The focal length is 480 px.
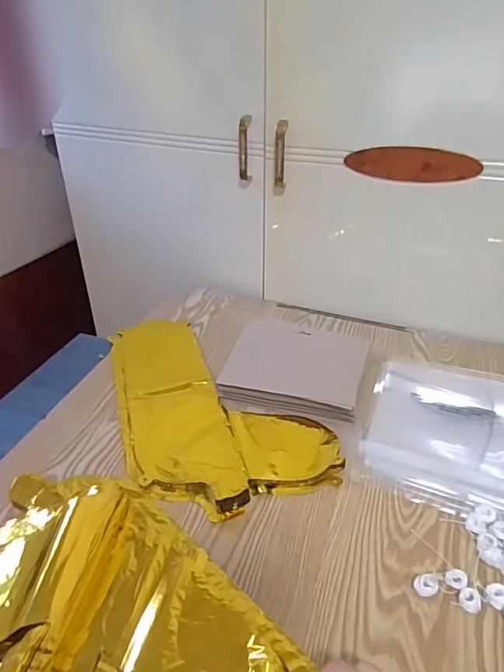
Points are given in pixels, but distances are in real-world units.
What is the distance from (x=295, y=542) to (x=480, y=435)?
29.5 centimetres

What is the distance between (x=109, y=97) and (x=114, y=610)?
930mm

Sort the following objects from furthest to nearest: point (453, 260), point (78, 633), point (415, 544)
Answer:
point (453, 260), point (415, 544), point (78, 633)

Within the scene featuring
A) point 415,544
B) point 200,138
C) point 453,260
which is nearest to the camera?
point 415,544

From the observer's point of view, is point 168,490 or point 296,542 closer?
point 296,542

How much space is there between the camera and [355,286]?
86.7cm

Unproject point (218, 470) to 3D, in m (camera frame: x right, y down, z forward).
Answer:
(-0.040, 0.160, 0.574)

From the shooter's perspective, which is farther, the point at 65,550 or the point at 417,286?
the point at 417,286

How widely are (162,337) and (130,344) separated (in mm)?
55

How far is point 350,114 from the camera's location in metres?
0.753

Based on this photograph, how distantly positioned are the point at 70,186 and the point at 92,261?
0.176 m

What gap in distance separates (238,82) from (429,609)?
97.9 cm

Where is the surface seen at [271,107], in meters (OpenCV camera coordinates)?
(0.032, -0.366, 0.774)

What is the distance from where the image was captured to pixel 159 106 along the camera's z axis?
101.2 cm

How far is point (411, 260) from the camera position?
0.806 m

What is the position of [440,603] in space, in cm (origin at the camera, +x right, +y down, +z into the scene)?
(17.8, 25.3, 45.7)

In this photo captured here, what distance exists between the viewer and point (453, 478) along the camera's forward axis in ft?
1.893

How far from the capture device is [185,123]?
1032mm

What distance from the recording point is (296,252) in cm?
87.7

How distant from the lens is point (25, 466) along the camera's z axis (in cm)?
58.0

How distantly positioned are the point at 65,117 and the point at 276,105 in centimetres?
47.6

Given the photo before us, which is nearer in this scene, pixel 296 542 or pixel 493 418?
pixel 296 542

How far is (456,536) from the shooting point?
516mm
